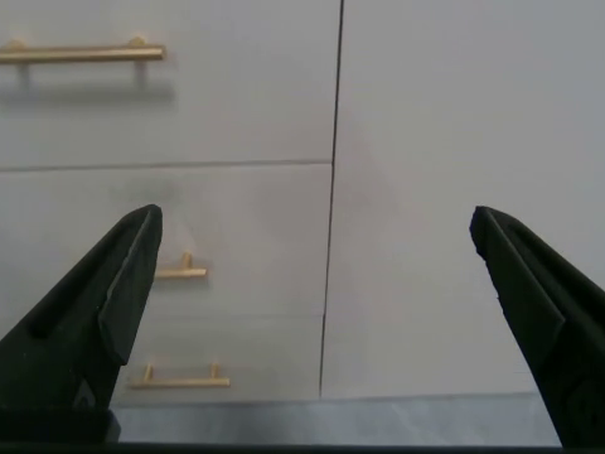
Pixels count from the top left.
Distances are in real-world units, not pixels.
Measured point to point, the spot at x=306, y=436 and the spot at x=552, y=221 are 515 mm apart.
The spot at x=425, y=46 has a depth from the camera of 297 mm.
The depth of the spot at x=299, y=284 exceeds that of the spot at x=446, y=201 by 72 mm.
